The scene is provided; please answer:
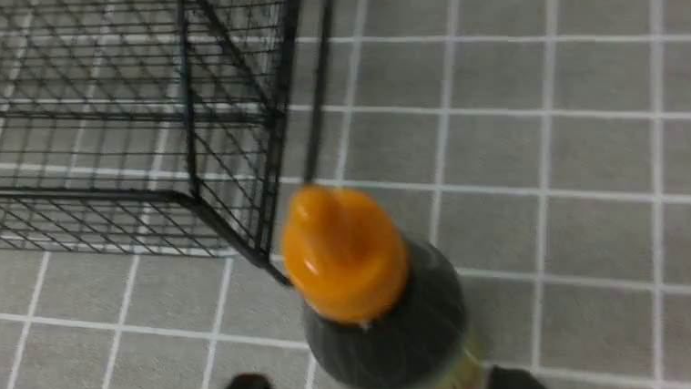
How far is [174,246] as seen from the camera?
411 millimetres

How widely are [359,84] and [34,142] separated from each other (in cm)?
18.4

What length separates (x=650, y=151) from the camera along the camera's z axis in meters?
0.38

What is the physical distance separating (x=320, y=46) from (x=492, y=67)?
0.301ft

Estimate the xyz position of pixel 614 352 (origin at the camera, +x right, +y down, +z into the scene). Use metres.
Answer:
(0.114, 0.067, 0.347)

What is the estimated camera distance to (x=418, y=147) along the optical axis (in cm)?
40.6

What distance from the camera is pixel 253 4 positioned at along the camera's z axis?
1.512 ft

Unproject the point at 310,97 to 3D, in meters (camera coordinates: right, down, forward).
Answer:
(-0.018, -0.051, 0.431)

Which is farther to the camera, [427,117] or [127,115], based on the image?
[127,115]

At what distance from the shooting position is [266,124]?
41.8 centimetres

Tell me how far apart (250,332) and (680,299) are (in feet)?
0.63

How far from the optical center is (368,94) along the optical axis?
1.392 ft

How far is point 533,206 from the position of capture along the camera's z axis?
15.00 inches

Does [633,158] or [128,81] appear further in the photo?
[128,81]

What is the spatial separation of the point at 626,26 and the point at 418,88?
4.14 inches

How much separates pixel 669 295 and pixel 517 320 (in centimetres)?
6.5

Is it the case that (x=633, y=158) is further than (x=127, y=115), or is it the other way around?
(x=127, y=115)

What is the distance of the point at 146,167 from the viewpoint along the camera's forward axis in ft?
1.43

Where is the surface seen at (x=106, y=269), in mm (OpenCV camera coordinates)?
(-121, 38, 419)

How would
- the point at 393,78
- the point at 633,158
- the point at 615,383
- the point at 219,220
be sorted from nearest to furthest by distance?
the point at 219,220 < the point at 615,383 < the point at 633,158 < the point at 393,78

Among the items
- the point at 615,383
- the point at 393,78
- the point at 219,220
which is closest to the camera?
the point at 219,220

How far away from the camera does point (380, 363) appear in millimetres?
257

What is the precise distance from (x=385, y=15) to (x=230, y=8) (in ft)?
0.29
